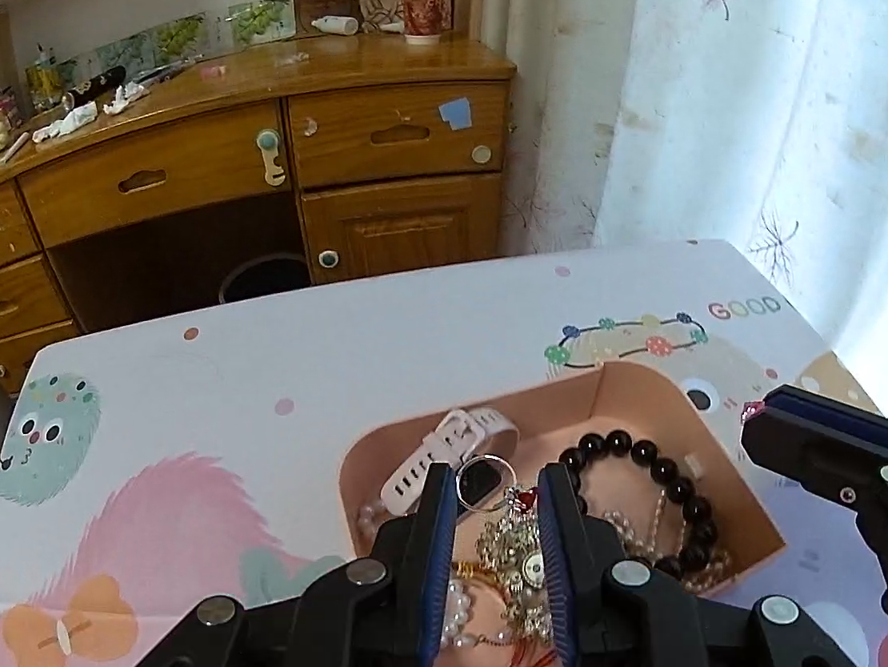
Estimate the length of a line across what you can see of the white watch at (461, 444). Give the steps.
Actual span ≈ 6.5 cm
Opposite edges: (381, 488), (507, 419)
Apparent span = √((507 − 381)² + (488 − 419)²) = 144 px
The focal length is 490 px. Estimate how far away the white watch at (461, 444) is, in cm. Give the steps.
Depth = focal length × actual span / apparent span = 490 × 6.5 / 144 = 22.1 cm
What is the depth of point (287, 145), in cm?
64.8
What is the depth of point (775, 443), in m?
0.127
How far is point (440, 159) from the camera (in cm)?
73.8
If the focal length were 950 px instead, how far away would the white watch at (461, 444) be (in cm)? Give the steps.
Depth = focal length × actual span / apparent span = 950 × 6.5 / 144 = 42.9 cm
